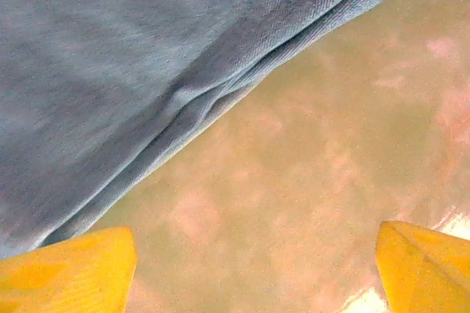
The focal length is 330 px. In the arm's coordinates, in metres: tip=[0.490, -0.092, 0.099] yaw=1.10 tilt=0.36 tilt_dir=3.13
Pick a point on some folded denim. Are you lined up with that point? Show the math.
Folded denim: pixel (146, 18)
Spot straight below the gripper: (281, 160)
Offset right in the image ≈ -0.055 m
Offset up in the image ≈ 0.072 m
Image right, in the arm's axes = (cos(yaw), sin(yaw)) = (cos(1.10), sin(1.10)) = (0.454, 0.891)
Image up, in the arm's axes = (-sin(yaw), cos(yaw)) = (-0.891, 0.454)
Move = offset right × image right + offset up × image up = -0.055 × (0.454, 0.891) + 0.072 × (-0.891, 0.454) = (-0.089, -0.016) m
Goal = tip + move = (0.490, -0.092) + (-0.089, -0.016) = (0.401, -0.108) m
Length of the move = √((-0.089)² + (-0.016)²) = 0.090 m
Lined up (within 0.02 m)? 0.090 ≥ 0.02, so no
